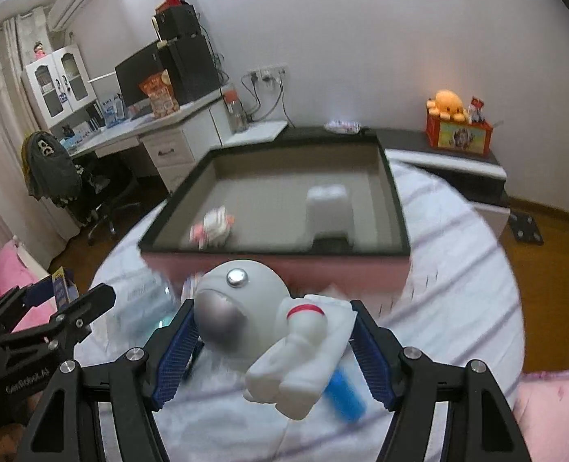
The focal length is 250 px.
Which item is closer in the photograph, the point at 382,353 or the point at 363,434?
the point at 382,353

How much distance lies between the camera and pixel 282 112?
4.501 ft

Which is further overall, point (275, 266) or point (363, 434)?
point (275, 266)

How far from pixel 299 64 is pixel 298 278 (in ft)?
4.290

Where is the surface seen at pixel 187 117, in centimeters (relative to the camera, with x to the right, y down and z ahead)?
(-45.9, -55.6, 105.9)

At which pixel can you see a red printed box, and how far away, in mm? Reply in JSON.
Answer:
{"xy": [462, 135], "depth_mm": 891}

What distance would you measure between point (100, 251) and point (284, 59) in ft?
6.026

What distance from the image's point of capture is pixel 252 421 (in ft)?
0.500

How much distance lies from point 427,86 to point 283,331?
54.95 inches

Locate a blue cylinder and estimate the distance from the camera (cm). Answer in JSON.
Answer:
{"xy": [343, 396], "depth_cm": 14.3}

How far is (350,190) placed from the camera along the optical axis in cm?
33.7

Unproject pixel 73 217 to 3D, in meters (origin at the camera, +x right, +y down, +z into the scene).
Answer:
(-2.017, -0.158, 1.786)

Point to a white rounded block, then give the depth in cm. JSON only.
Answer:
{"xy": [326, 208], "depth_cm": 24.0}

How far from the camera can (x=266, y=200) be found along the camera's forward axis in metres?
0.352

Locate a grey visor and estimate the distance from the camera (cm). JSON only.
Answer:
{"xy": [222, 322], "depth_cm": 8.3}

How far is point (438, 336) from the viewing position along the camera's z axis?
6.76 inches

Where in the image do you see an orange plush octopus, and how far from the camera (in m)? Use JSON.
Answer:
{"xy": [447, 105], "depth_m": 0.843}

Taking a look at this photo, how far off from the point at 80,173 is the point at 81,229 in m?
0.949

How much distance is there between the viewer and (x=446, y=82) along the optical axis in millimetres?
913

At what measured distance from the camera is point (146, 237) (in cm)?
26.4

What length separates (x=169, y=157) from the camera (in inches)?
45.49

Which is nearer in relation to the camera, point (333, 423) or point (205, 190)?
point (333, 423)
